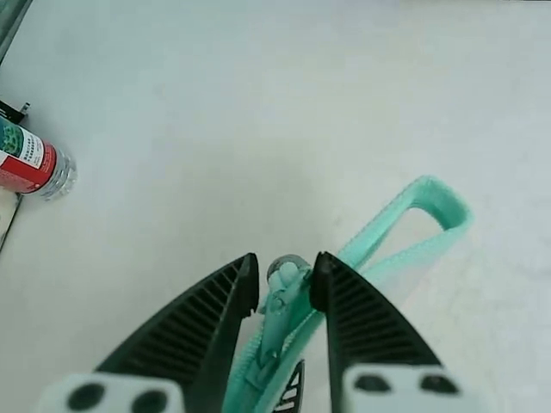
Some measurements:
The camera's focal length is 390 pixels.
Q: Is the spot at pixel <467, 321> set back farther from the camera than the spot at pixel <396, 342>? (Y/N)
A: Y
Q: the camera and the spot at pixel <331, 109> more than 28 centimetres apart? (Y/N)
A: Y
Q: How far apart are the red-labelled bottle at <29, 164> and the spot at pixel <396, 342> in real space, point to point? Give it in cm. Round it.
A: about 41 centimetres
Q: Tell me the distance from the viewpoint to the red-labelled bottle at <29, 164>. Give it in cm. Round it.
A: about 39 centimetres
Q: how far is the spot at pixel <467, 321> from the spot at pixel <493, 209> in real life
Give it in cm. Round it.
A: about 9 centimetres
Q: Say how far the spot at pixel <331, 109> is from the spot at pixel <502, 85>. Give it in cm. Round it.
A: about 15 centimetres
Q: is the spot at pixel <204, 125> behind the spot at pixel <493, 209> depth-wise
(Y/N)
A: Y
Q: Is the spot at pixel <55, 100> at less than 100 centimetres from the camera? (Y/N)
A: Y
